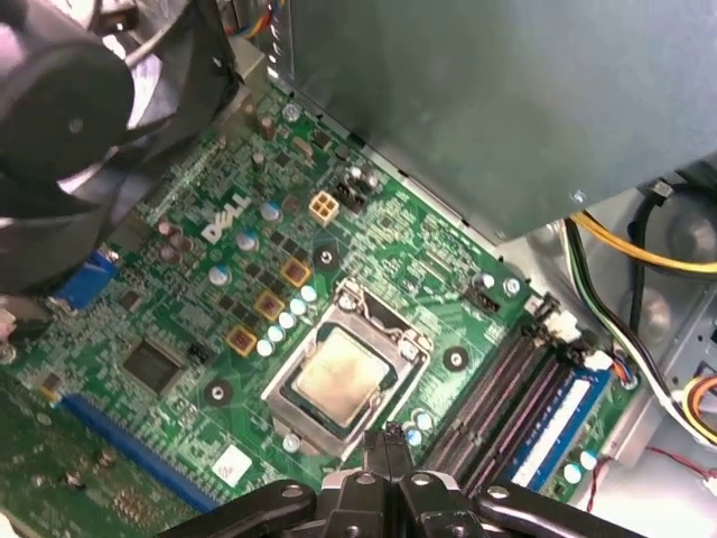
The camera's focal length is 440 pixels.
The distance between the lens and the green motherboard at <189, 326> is 0.192 m.
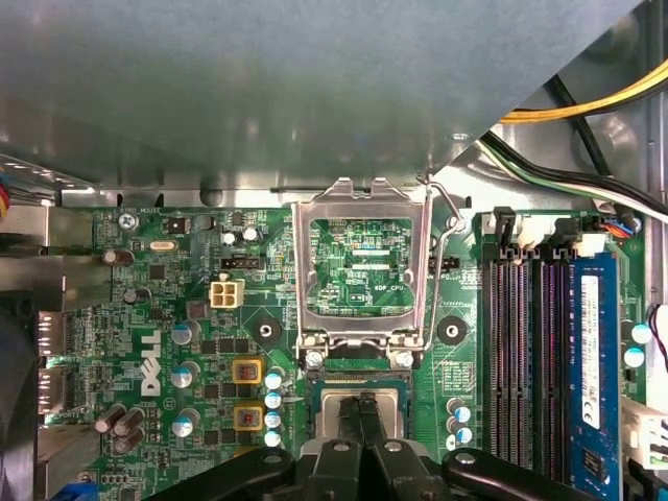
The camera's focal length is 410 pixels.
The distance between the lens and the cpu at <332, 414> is 0.159 m.
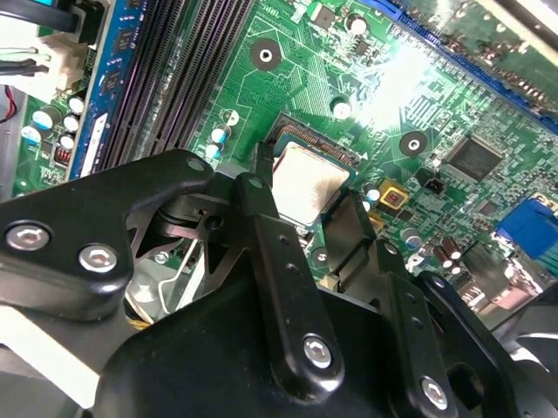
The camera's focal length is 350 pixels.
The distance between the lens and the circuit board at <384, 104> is 0.145 m.
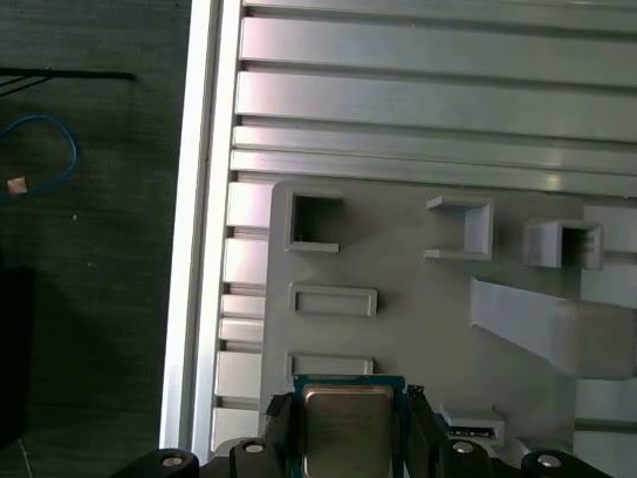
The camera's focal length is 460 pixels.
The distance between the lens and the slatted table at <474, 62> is 0.328 m.
